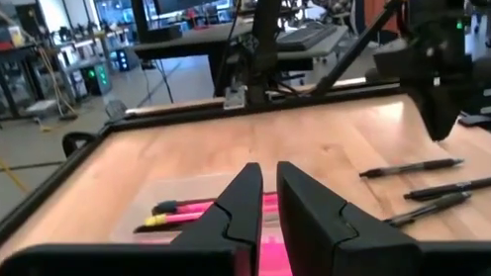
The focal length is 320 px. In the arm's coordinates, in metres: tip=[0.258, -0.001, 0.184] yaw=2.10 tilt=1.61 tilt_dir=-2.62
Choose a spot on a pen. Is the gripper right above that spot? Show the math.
Pen: pixel (430, 193)
Where the gripper would land: below the image
Offset right in the image ≈ 0.198 m
Offset up in the image ≈ 0.238 m
Image right, in the arm's axes = (cos(yaw), sin(yaw)) = (cos(2.10), sin(2.10)) = (-0.505, 0.863)
Image up, in the arm's axes = (-sin(yaw), cos(yaw)) = (-0.863, -0.505)
Move = offset right * image right + offset up * image up = 0.198 * (-0.505, 0.863) + 0.238 * (-0.863, -0.505) = (-0.305, 0.051) m
Goal = tip + move = (0.258, -0.001) + (-0.305, 0.051) = (-0.047, 0.050) m
Length of the move = sqrt((-0.305)^2 + 0.051^2) = 0.309 m
Lined up (within 0.02 m)? 0.309 >= 0.02, so no
